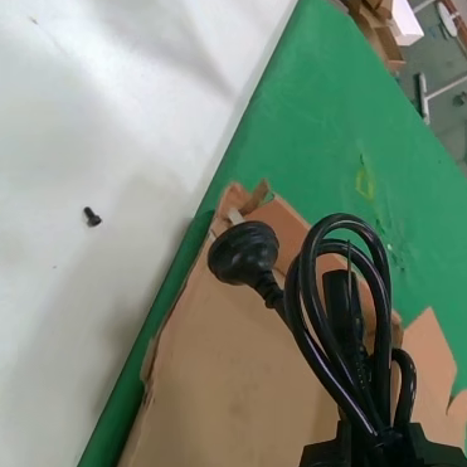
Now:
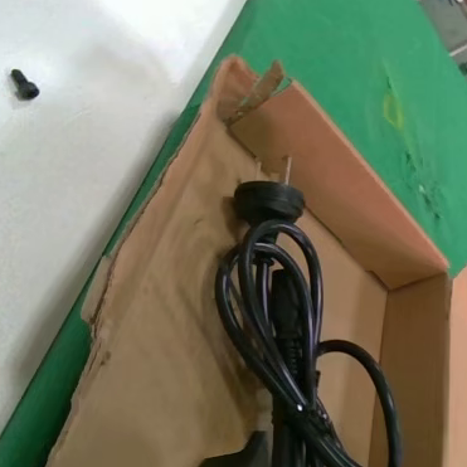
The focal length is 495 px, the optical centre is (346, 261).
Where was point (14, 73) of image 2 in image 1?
[86, 209]
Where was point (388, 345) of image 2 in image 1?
hidden
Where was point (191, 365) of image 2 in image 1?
[202, 402]
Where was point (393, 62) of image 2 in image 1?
[367, 140]
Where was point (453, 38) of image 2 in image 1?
[449, 71]
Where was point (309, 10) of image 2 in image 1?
[293, 112]
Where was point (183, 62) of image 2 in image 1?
[195, 176]
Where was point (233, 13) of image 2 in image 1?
[232, 127]
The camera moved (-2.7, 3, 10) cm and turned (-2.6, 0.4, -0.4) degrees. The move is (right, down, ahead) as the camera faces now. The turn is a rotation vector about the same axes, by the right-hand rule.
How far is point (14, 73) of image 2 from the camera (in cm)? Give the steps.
Match in image 1: (86, 209)
Lens distortion: too large to triangulate
Depth by eye ≈ 19.7 cm
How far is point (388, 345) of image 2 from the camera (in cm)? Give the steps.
Match in image 1: hidden, so can't triangulate
Depth by eye ≈ 34.6 cm
